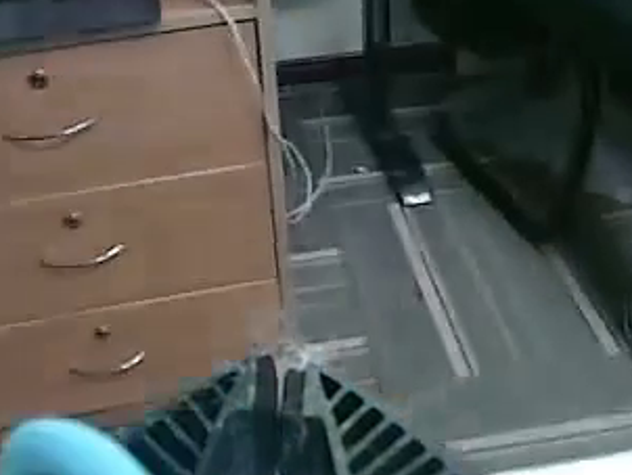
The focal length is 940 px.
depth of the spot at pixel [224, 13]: 1.159 m
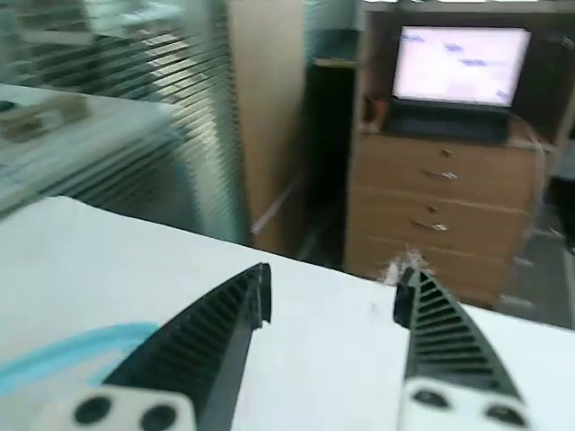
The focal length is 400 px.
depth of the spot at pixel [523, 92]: 1.307 m
